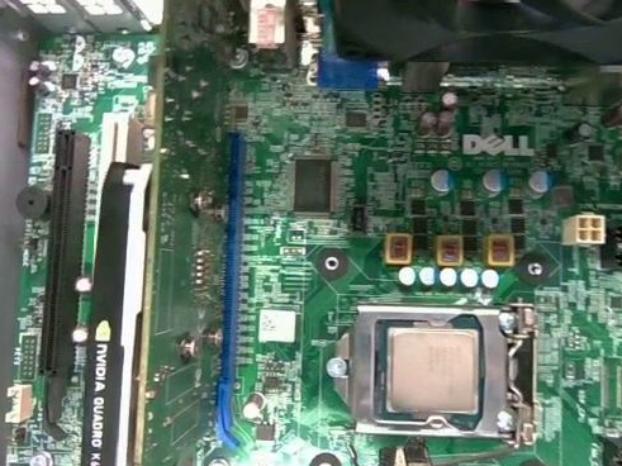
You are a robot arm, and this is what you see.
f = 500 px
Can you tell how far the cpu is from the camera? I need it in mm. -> Roughly 176 mm.
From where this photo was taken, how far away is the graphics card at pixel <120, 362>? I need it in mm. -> 118 mm, roughly.
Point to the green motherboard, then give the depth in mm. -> <360, 120>, 190 mm
